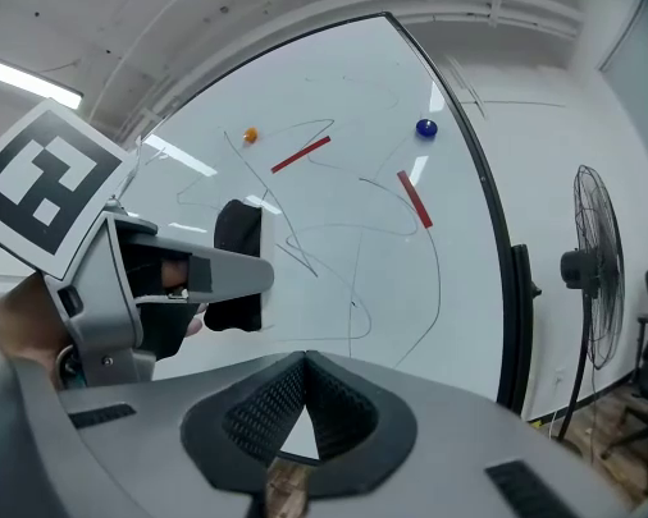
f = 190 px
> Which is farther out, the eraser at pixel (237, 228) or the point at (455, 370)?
the point at (455, 370)
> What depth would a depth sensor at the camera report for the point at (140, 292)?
0.076 m
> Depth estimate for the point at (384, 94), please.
0.247 m
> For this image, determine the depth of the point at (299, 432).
0.242 m
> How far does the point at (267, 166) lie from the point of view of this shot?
0.296 m
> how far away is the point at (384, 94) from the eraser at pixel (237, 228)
0.307 m
